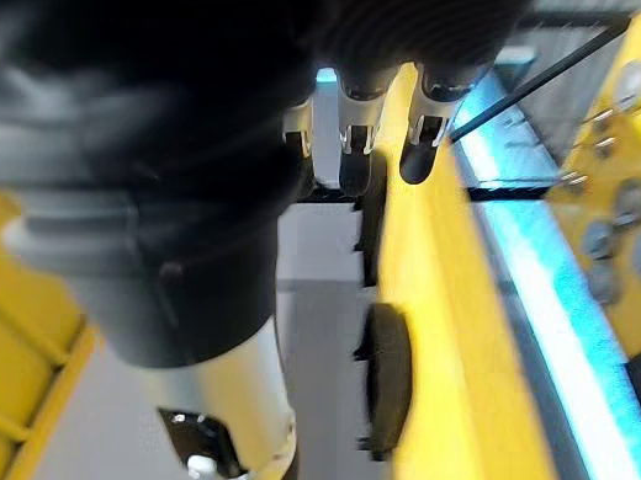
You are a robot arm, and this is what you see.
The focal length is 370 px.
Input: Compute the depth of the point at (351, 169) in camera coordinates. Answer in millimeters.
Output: I'd say 178 millimeters.
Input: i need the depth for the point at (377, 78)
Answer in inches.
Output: It's roughly 4.0 inches from the lens.
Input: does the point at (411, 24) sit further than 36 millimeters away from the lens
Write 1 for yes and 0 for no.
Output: 1
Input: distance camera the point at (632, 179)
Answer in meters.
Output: About 0.641 meters from the camera.
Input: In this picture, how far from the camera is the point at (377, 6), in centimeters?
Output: It's about 7.3 centimeters away.
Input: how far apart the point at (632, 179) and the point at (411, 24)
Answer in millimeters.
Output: Around 772 millimeters.
